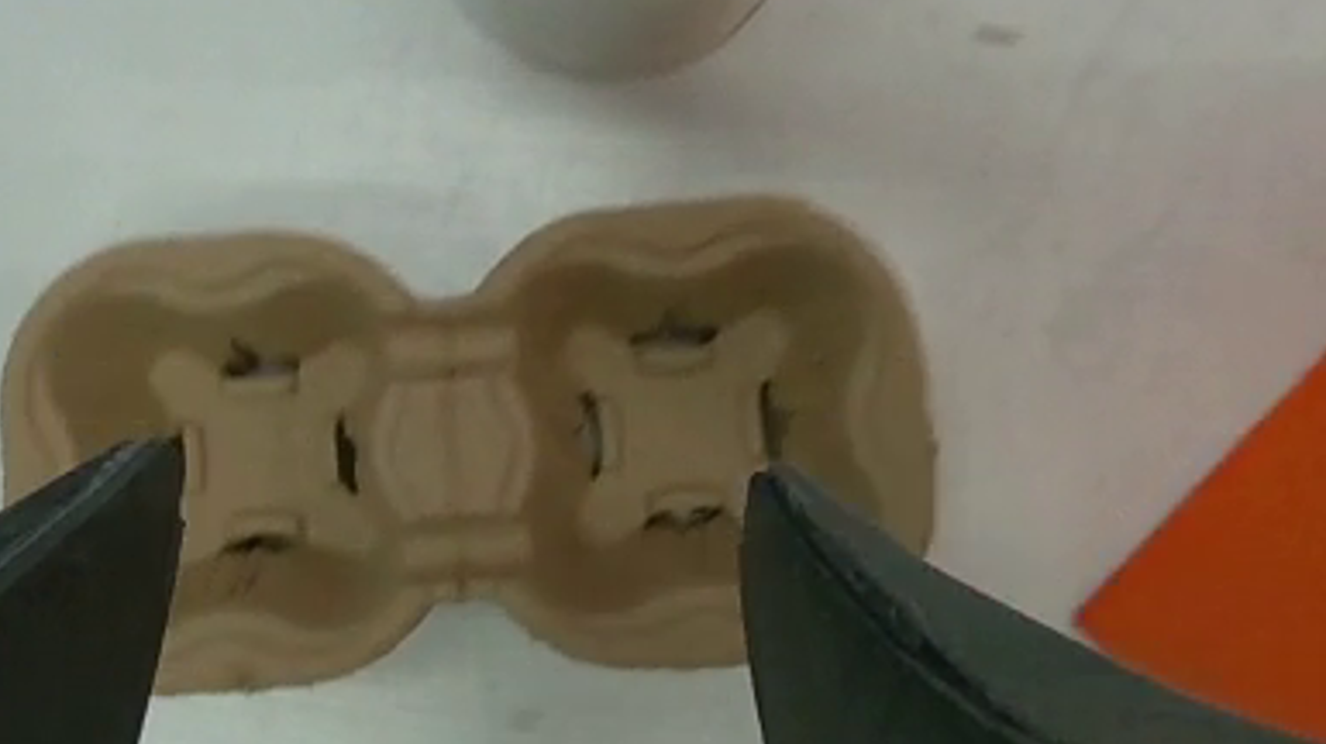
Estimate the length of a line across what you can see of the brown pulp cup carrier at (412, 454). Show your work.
True span ≈ 21.3 cm
Edge pixels: (4, 482), (928, 419)
Span in pixels = √((928 − 4)² + (482 − 419)²) = 926 px
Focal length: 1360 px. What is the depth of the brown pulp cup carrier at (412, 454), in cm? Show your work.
Distance = focal length × true span ÷ span in pixels = 1360 × 21.3 ÷ 926 = 31.3 cm
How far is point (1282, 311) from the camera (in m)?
0.368
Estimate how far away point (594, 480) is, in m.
0.348
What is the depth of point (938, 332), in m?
0.374
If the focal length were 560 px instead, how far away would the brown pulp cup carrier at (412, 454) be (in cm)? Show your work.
Distance = focal length × true span ÷ span in pixels = 560 × 21.3 ÷ 926 = 12.9 cm
